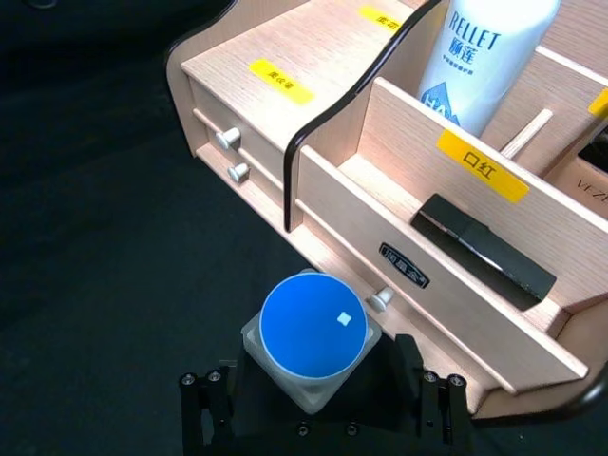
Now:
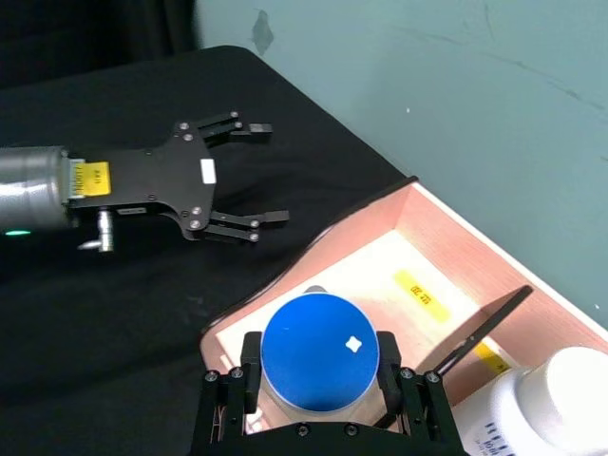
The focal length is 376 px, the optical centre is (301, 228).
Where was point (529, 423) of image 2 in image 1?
out of view
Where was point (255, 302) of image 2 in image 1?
[215, 28]
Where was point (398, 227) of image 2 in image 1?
out of view
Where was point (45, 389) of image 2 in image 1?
[22, 177]
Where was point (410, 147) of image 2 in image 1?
out of view
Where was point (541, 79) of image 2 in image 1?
out of view
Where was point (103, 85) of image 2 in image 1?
out of view
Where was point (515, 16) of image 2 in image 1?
out of view
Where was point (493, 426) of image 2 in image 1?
[456, 15]
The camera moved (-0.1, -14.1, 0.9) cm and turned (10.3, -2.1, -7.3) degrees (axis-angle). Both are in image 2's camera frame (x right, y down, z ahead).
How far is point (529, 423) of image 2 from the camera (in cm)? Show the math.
Same point in image 1: out of view, so can't triangulate
Depth by eye ≈ 14.8 cm
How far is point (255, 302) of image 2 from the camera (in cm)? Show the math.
Same point in image 1: (215, 28)
Lens distortion: small
Without the rotation = (215, 28) rotated by (-10.3, 2.1, 7.3) degrees = (255, 101)
Parallax in y = 101 − 302 = -201 px
Pixels from centre = 101 − 228 = -127 px
Depth = (focal length × move down − pixels from centre × move ahead) ÷ parallax = (376 × (-14.1) − (-127) × 0.9) ÷ (-201) = (-5301.6 − (-114.3)) ÷ (-201) = -5187.3 ÷ (-201) = 25.8 cm
